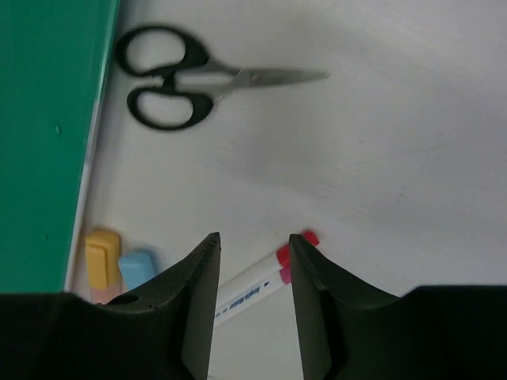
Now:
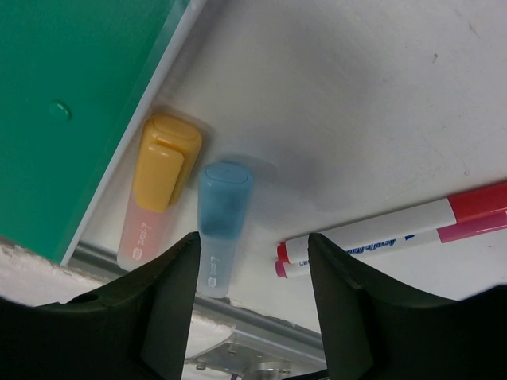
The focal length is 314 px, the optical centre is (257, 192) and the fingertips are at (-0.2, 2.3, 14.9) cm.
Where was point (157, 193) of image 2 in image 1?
[99, 278]
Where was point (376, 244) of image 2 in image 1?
[248, 293]
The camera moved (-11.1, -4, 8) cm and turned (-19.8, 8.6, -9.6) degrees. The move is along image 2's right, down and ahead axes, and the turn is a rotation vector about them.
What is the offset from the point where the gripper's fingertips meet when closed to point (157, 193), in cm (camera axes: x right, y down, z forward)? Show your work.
Match in image 1: (99, 278)
Lens distortion: small
Corrected for the turn = (99, 278) rotated by (19.8, -8.6, 9.6) degrees = (35, 137)
Parallax in x = 35 - 157 = -122 px
Pixels from centre = 35 - 257 = -222 px
Depth = (focal length * move right - pixels from centre * move ahead) / parallax = (314 * (-11.1) - (-222) * 8) / (-122) = (-3485.4 - (-1776)) / (-122) = -1709.4 / (-122) = 14.0 cm
Right of the camera = (x - centre x) * depth / focal length = (157 - 257) * 14.0 / 314 = -4.5 cm
Down from the camera = (y - centre y) * depth / focal length = (193 - 192) * 14.0 / 314 = 0.0 cm
Offset = (right, down, depth) - fingertips = (-4.5, 0.0, 14.0) - (-0.2, 2.3, 14.9) = (-4.3, -2.3, -0.9) cm
Between the fingers? no
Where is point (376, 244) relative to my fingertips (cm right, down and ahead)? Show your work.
Match in image 1: (248, 293)
Lens distortion: small
Corrected for the turn = (248, 293) rotated by (19.8, -8.6, 9.6) degrees = (194, 176)
Parallax in x = 194 - 376 = -182 px
Pixels from centre = 194 - 257 = -63 px
Depth = (focal length * move right - pixels from centre * move ahead) / parallax = (314 * (-11.1) - (-63) * 8) / (-182) = (-3485.4 - (-504)) / (-182) = -2981.4 / (-182) = 16.4 cm
Right of the camera = (x - centre x) * depth / focal length = (376 - 257) * 16.4 / 314 = 6.2 cm
Down from the camera = (y - centre y) * depth / focal length = (244 - 192) * 16.4 / 314 = 2.7 cm
Offset = (right, down, depth) - fingertips = (6.2, 2.7, 16.4) - (-0.2, 2.3, 14.9) = (6.4, 0.4, 1.5) cm
Between the fingers? no
